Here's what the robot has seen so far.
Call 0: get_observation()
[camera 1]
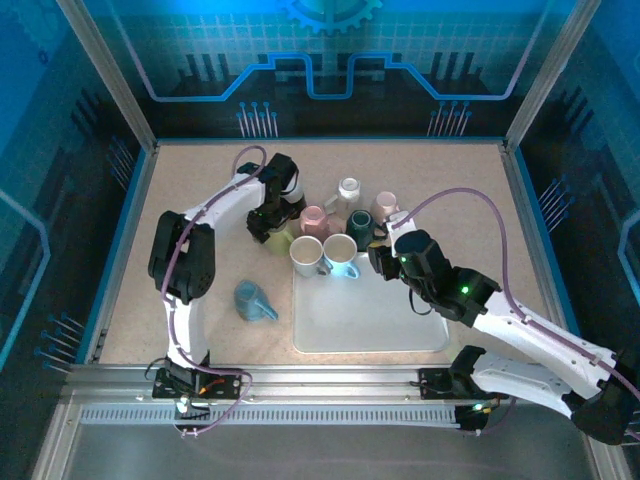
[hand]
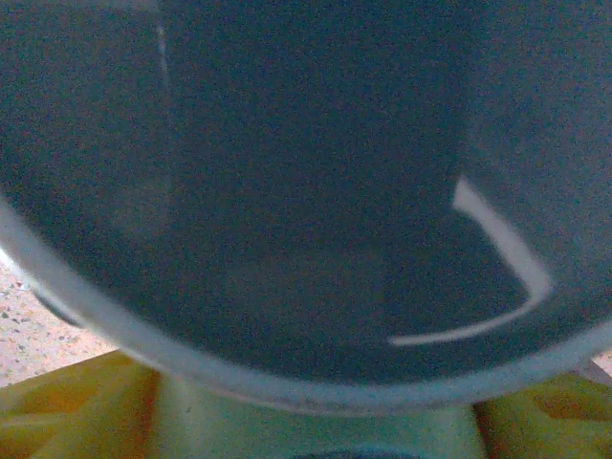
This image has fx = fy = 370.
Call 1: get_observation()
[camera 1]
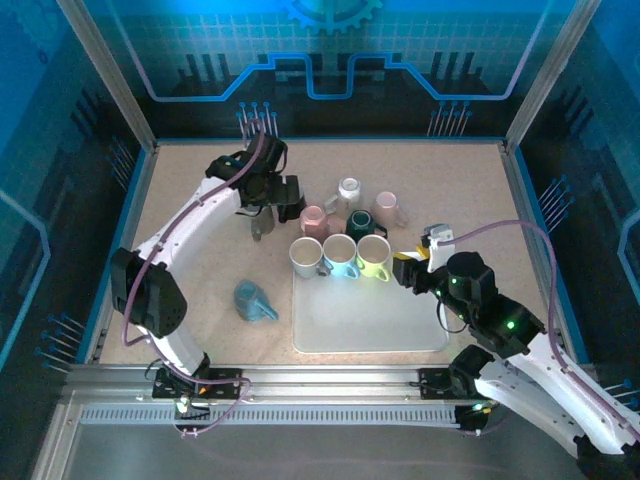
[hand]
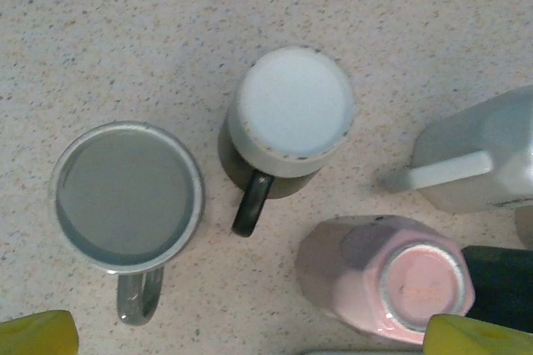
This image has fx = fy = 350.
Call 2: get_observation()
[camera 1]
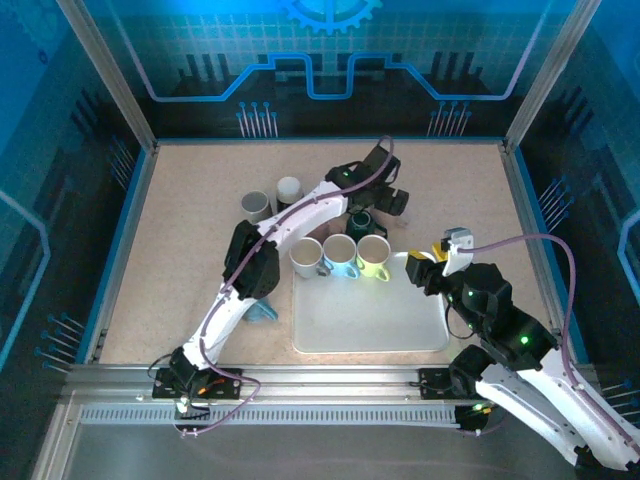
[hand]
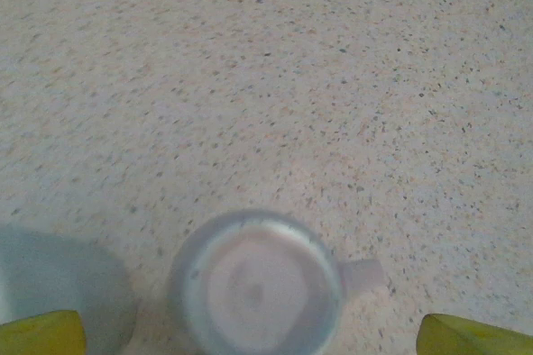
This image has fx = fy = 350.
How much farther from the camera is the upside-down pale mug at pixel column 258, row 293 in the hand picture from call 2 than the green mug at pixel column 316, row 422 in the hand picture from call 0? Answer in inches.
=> 2.4
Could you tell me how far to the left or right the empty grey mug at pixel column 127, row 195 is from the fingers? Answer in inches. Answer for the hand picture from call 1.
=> left by 2.4
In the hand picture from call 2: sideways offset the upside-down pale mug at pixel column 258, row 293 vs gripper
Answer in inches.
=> right by 0.1
